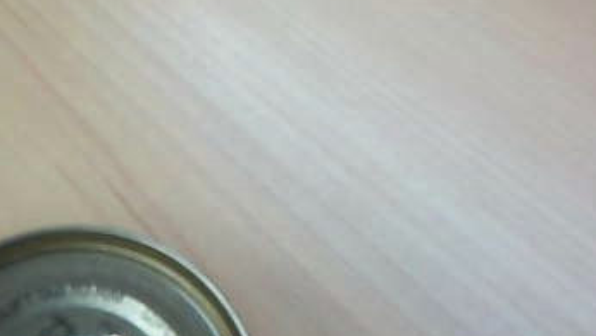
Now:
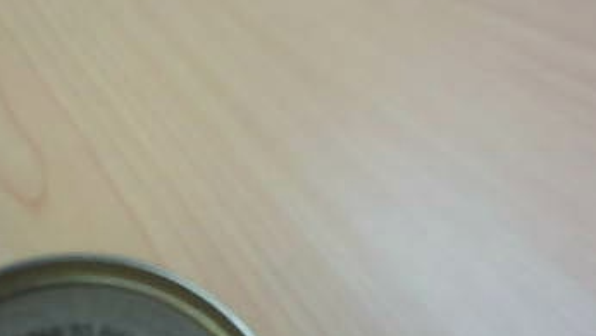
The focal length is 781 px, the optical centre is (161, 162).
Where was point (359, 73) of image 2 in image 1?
out of view
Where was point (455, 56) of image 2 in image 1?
out of view
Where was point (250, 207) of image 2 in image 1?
out of view
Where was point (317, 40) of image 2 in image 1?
out of view
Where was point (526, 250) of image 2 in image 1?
out of view
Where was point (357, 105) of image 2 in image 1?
out of view
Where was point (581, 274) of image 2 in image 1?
out of view
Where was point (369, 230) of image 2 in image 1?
out of view
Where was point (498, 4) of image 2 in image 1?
out of view
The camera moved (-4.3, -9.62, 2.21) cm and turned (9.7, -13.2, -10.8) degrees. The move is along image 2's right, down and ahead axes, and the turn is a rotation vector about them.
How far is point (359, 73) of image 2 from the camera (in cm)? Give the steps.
In image 1: out of view, so can't triangulate
Depth ≈ 27.6 cm
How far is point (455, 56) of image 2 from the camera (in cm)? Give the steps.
In image 1: out of view, so can't triangulate
Depth ≈ 27.8 cm
